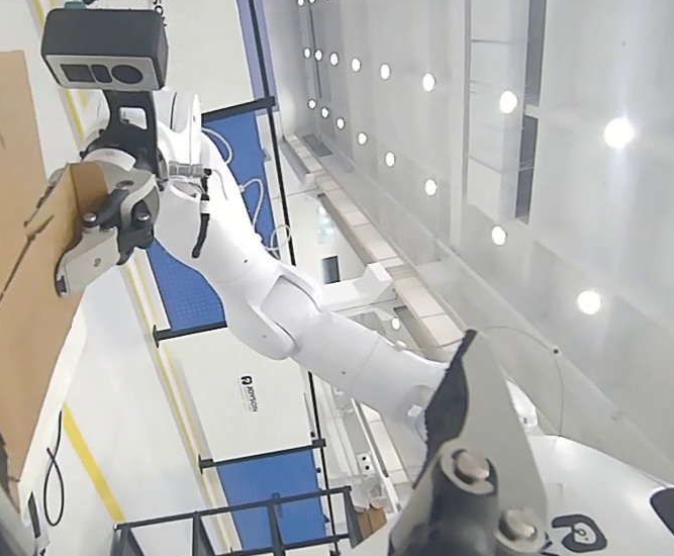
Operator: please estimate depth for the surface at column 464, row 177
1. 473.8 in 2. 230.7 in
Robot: 2. 230.7 in
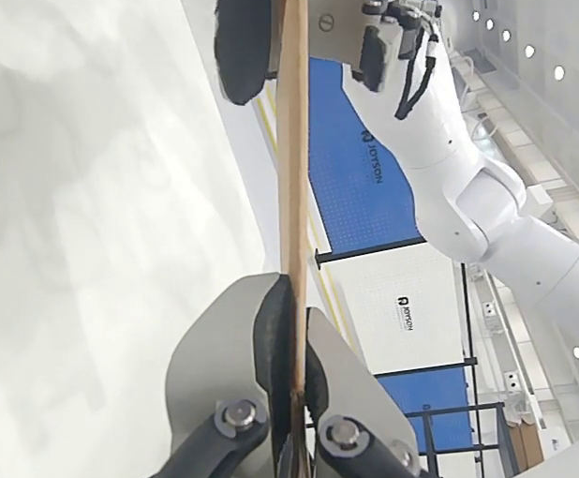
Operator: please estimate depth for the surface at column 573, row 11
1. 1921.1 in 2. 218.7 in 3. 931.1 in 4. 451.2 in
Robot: 2. 218.7 in
